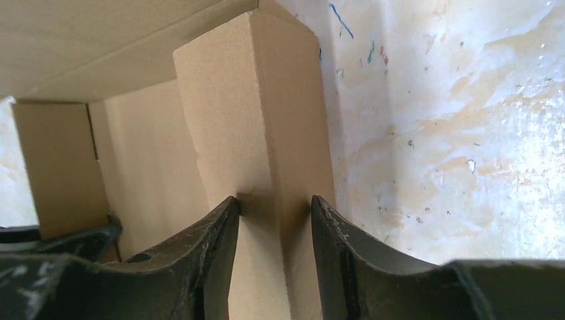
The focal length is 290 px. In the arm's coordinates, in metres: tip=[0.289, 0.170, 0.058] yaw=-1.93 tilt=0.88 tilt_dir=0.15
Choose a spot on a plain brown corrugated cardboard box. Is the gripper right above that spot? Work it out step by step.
Plain brown corrugated cardboard box: pixel (242, 103)
Going straight down, the gripper lands at: (275, 201)
Offset right in the image ~ -0.008 m
Offset up in the image ~ 0.048 m
Image right, in the arm's axes = (cos(yaw), sin(yaw)) = (cos(-1.93), sin(-1.93)) = (-0.352, -0.936)
Image up, in the arm's axes = (-sin(yaw), cos(yaw)) = (0.936, -0.352)
Move = offset right * image right + offset up * image up = -0.008 * (-0.352, -0.936) + 0.048 * (0.936, -0.352) = (0.048, -0.009) m
Goal = tip + move = (0.289, 0.170) + (0.048, -0.009) = (0.337, 0.161) m
Length of the move = sqrt(0.048**2 + (-0.009)**2) = 0.049 m
Lined up (within 0.02 m)? 0.049 >= 0.02, so no
